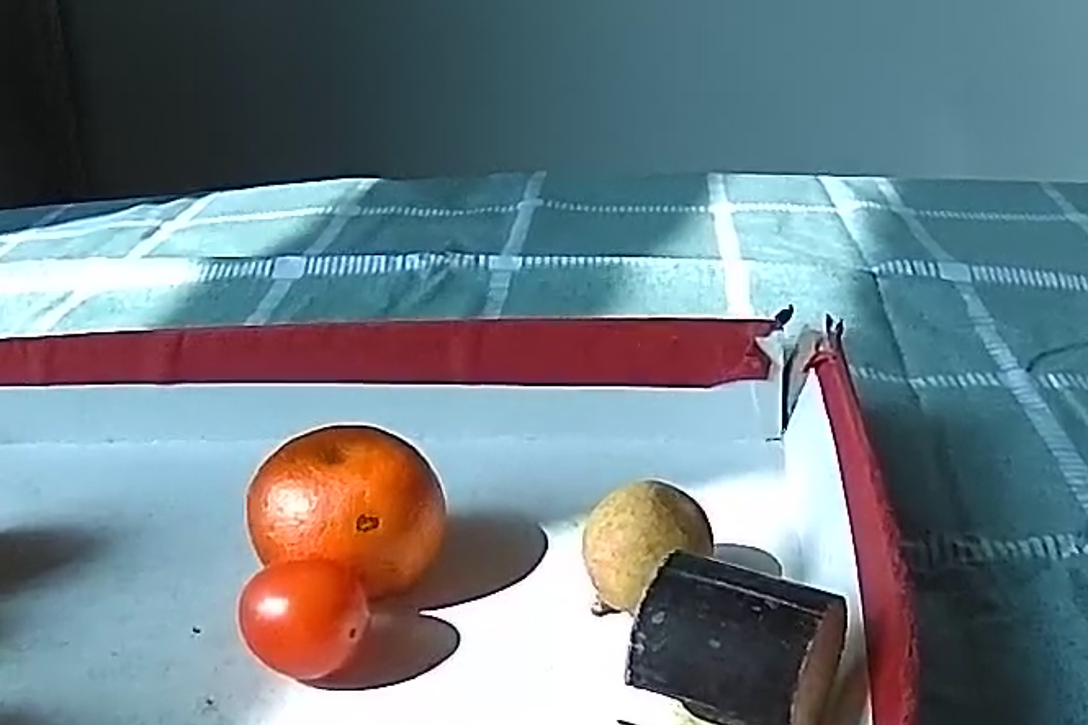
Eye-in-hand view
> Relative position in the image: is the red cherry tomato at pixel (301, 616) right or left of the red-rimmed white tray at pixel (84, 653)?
Right
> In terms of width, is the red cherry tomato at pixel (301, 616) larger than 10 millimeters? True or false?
True
